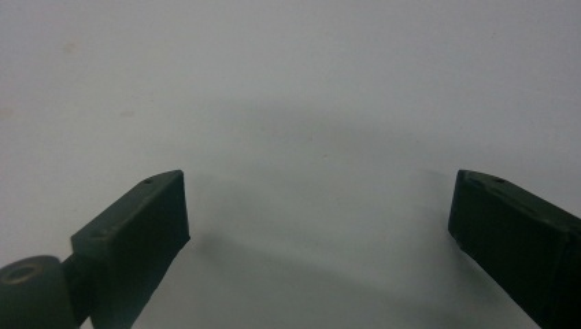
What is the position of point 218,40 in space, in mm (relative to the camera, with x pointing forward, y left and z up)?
(147, 35, 61)

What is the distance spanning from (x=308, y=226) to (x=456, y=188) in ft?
0.157

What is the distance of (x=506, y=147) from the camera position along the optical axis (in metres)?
0.115

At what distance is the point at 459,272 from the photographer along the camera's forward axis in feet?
0.316

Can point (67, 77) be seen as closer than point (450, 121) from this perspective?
No

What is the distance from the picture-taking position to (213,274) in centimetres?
9.9

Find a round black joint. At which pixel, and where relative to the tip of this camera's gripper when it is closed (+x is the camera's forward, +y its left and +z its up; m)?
(23, 273), offset (-0.062, 0.054, -0.012)

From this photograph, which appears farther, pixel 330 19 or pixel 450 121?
pixel 330 19

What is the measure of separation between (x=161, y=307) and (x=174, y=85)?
0.092 meters

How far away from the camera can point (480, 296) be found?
9.3 centimetres

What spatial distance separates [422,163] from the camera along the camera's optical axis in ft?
0.372

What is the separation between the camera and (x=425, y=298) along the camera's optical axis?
0.307 ft

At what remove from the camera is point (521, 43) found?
13.6cm

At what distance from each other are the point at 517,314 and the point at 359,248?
1.98 inches

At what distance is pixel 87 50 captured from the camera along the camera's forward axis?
14.9 cm

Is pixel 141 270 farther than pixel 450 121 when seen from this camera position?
No

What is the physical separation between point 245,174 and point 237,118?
1.04 inches

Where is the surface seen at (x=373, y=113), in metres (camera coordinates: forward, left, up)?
(0.124, -0.035, 0.021)
